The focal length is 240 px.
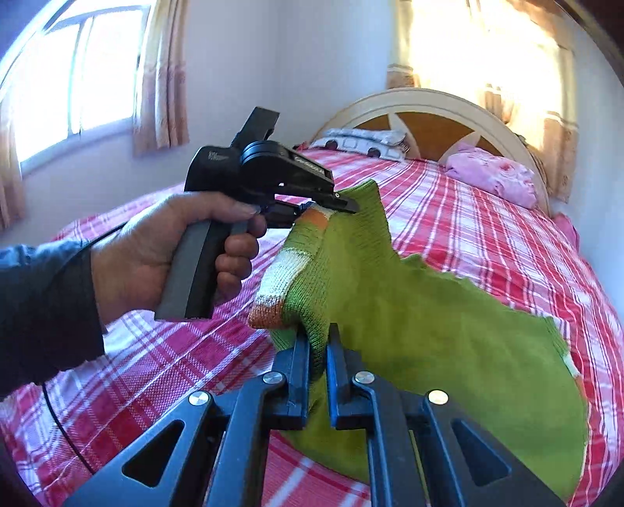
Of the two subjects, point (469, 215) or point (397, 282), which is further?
point (469, 215)

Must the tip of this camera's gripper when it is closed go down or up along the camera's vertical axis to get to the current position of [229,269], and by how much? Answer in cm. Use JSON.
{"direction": "up", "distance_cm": 3.5}

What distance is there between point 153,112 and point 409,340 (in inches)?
63.40

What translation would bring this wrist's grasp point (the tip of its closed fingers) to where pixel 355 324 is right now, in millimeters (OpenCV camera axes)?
(38, 17, 87)

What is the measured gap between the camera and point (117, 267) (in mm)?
115

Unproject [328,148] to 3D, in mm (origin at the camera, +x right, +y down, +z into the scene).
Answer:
(87, -728, 1336)

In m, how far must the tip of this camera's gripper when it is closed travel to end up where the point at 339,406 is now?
0.064

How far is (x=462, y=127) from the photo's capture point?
3.688 feet

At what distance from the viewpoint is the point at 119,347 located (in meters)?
0.189

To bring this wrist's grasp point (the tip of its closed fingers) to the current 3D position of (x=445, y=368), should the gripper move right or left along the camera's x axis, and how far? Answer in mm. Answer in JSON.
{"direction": "right", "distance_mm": 113}

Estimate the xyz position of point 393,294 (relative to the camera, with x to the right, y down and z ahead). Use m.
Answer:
(0.090, 0.031, 0.261)

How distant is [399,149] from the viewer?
126.8cm

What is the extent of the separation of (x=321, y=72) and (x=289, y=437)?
2.142 metres

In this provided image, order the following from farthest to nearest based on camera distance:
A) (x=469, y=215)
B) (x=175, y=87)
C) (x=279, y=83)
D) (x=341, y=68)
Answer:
(x=279, y=83) > (x=341, y=68) > (x=175, y=87) > (x=469, y=215)

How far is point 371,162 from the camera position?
1.080 meters

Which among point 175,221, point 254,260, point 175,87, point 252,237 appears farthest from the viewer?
point 175,87

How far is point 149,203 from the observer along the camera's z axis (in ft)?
1.823

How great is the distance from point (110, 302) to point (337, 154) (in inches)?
52.02

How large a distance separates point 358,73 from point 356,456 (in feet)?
6.589

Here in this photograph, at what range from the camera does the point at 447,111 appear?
3.679ft

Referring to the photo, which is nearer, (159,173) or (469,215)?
(469,215)

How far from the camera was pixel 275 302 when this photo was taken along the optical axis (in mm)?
109

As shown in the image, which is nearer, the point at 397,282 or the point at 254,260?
the point at 397,282

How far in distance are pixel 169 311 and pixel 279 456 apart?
0.417 feet

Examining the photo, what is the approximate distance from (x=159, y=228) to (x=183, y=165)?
1.595m

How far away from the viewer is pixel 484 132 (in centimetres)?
105.0

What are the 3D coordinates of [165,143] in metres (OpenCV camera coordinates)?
(-0.886, -0.740, 1.082)
